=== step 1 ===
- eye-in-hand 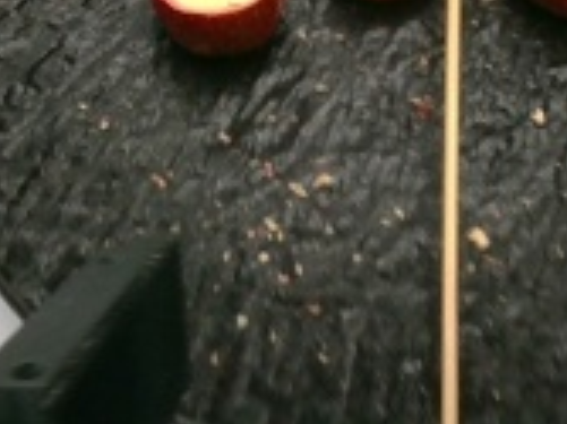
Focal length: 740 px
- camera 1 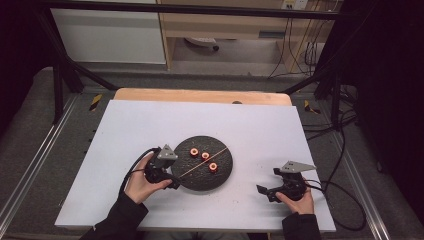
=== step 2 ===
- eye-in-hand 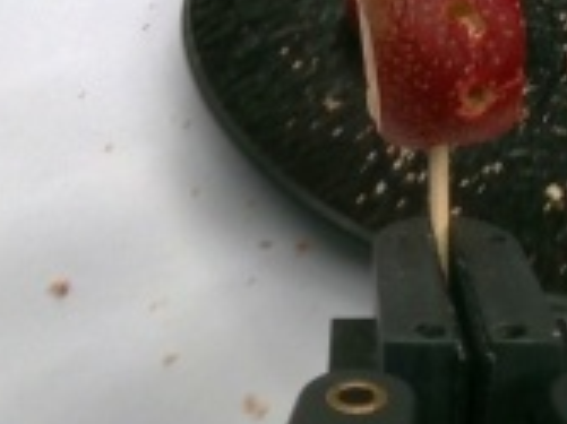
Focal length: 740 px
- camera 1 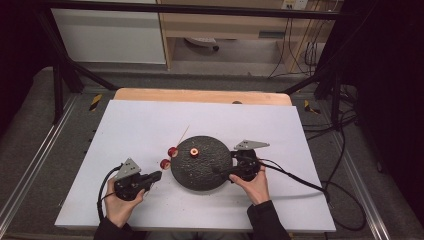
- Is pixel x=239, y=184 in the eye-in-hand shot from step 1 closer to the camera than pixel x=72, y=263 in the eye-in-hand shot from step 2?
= yep
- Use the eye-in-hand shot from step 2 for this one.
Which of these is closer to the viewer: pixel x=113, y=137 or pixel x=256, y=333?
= pixel x=256, y=333
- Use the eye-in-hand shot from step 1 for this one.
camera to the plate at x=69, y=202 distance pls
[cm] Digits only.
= 15
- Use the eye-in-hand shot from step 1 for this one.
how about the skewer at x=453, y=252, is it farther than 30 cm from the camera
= nope
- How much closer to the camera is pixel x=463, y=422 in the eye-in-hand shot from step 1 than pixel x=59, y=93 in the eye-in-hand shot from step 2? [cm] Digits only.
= 10
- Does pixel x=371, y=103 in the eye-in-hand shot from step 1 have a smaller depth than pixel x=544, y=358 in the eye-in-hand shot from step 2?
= nope
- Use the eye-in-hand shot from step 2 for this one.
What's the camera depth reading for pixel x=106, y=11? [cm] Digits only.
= 25
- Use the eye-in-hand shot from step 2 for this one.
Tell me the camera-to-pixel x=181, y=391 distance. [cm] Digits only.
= 16
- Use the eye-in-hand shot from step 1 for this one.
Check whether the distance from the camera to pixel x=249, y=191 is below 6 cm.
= nope
